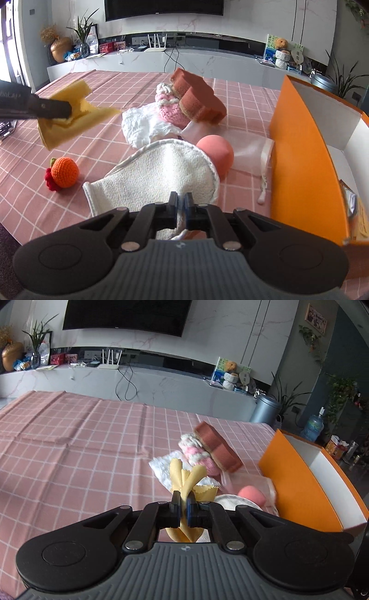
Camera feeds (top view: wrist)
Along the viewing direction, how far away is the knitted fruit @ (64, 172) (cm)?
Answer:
19.0 cm
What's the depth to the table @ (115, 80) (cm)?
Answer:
49.8 cm
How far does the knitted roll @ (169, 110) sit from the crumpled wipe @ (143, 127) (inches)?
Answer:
2.0 in
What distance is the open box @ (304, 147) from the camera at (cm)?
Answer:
12.8 cm
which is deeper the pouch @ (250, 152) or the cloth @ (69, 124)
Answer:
The pouch
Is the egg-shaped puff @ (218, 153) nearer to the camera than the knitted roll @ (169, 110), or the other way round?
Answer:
The egg-shaped puff
